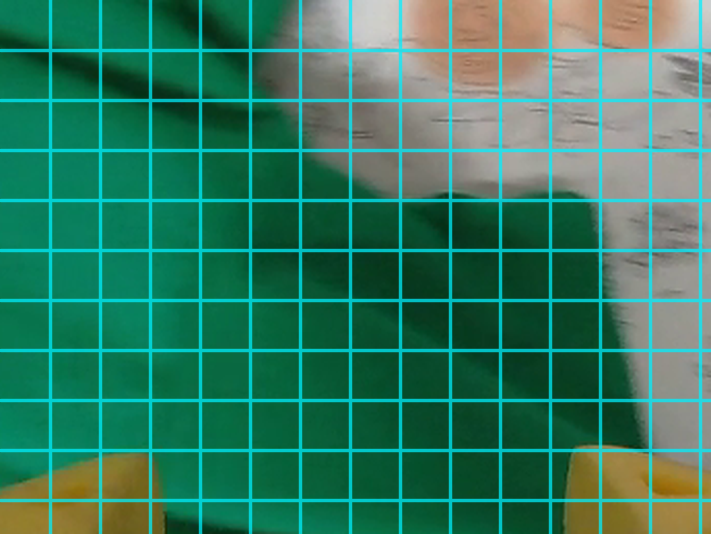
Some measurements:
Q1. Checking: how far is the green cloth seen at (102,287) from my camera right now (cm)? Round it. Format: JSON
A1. {"estimate_cm": 17}

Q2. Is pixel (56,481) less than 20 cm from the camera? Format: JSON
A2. {"estimate": true}

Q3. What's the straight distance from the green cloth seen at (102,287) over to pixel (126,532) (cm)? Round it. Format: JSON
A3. {"estimate_cm": 9}

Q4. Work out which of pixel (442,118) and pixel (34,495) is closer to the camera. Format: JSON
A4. {"estimate": "pixel (34,495)"}

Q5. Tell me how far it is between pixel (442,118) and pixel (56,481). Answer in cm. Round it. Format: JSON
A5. {"estimate_cm": 16}

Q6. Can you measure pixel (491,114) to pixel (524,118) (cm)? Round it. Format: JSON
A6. {"estimate_cm": 1}

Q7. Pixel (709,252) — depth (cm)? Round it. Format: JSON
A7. {"estimate_cm": 21}

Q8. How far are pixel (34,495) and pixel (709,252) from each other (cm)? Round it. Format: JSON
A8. {"estimate_cm": 18}

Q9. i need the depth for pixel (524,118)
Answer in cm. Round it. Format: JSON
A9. {"estimate_cm": 22}

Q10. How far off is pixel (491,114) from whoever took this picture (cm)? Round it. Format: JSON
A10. {"estimate_cm": 22}

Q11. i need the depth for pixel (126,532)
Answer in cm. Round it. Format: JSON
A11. {"estimate_cm": 8}

